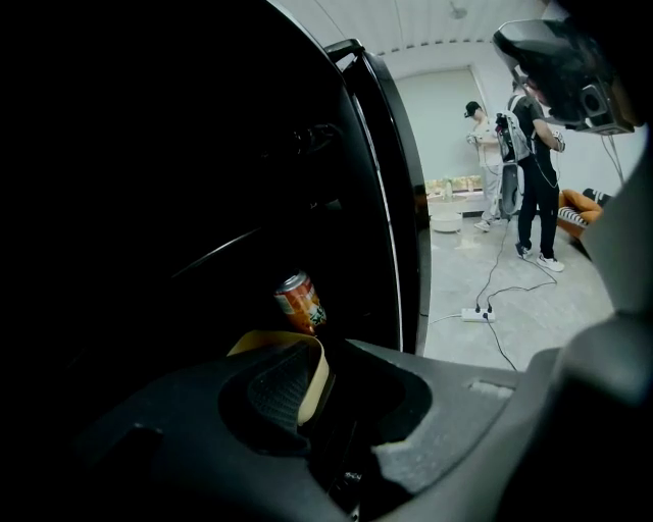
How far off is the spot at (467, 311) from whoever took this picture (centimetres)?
73.3
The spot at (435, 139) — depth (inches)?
75.3
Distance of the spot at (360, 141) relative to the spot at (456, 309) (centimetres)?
110.8
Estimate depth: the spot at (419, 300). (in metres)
0.232
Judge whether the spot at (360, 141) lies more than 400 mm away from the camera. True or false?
false
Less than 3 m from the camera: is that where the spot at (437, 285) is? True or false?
true
